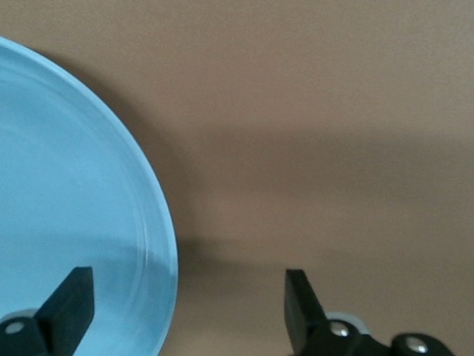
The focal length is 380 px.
alignment offset from the gripper axis to the blue plate near (28, 186) - 78 millimetres left; 38 millimetres up.
